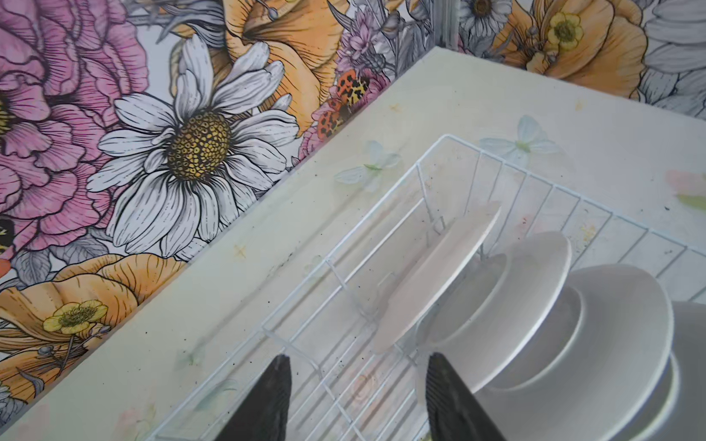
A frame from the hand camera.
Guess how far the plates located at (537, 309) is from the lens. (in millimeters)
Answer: 173 mm
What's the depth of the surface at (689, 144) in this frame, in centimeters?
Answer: 37.5 cm
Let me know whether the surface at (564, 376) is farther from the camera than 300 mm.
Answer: no
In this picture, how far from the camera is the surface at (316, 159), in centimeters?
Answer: 53.5 cm
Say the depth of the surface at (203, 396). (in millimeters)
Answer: 368 mm
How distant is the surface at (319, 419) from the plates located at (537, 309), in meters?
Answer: 0.261 m
